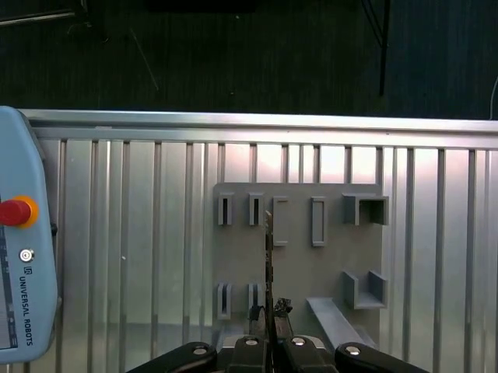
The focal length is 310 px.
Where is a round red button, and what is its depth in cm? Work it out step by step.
Position in the image: (14, 211)
Opposite edges: (15, 200), (15, 225)
Size in pixels = 225 − 200 = 25 px
Physical size ≈ 2.8 cm
Distance from the camera = focal length × physical size ÷ size in pixels = 310 × 2.8 ÷ 25 = 34.7 cm
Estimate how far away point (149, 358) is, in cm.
38.4
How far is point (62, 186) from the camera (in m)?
0.382
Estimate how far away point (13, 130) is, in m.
0.343
